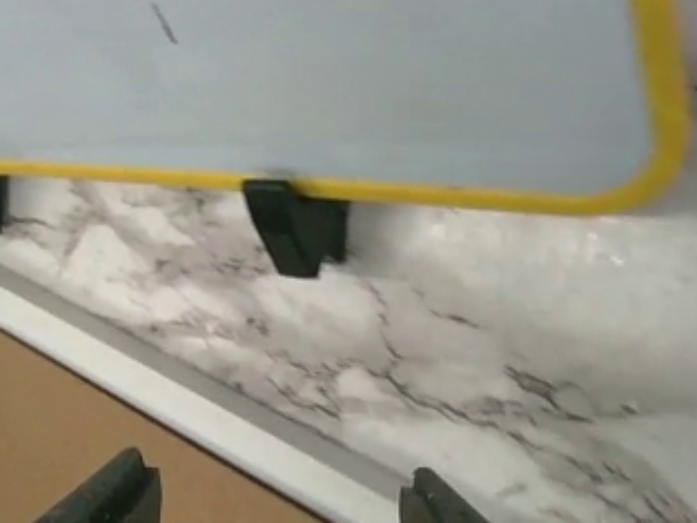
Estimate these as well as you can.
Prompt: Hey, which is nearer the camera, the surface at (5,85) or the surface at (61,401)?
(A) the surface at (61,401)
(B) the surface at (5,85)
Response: B

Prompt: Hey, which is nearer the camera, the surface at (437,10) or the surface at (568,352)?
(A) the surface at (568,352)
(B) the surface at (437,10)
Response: B

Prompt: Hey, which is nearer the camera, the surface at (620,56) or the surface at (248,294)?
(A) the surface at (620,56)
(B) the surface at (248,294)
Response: A

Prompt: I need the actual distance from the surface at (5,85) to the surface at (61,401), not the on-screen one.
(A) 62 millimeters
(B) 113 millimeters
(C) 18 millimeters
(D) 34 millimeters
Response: B

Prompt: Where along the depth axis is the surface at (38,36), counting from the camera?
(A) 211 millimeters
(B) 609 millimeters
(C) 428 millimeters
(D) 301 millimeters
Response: A

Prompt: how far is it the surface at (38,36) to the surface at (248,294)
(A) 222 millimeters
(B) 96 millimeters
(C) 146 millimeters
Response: B

